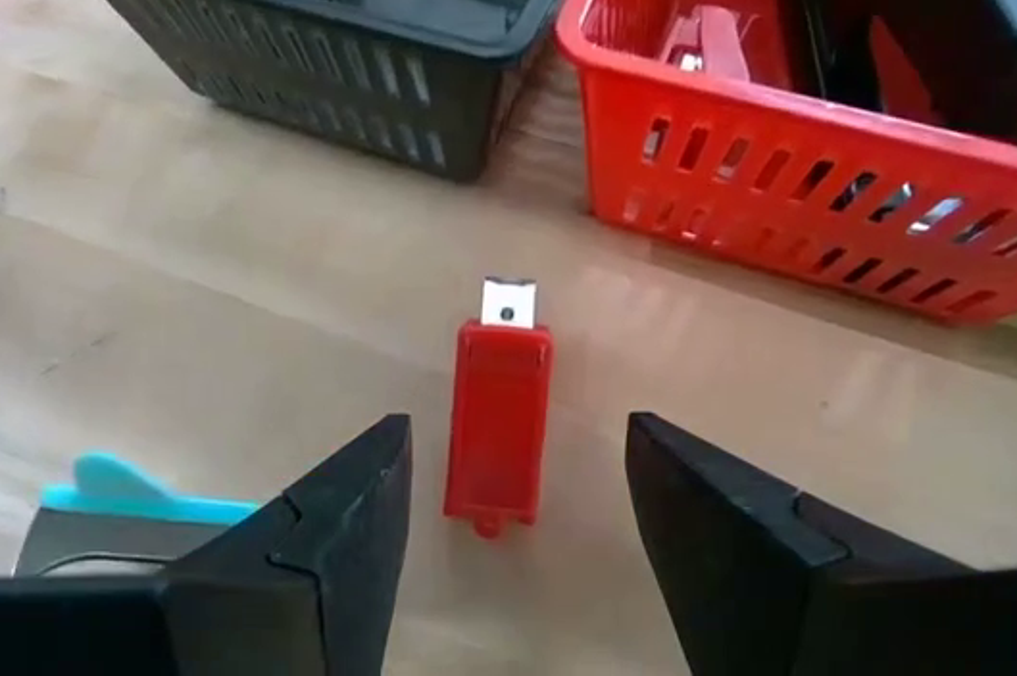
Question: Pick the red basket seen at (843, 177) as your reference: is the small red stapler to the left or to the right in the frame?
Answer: Left.

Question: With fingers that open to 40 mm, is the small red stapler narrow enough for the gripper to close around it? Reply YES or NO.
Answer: YES.

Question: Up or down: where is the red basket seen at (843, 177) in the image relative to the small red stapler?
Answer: Up.

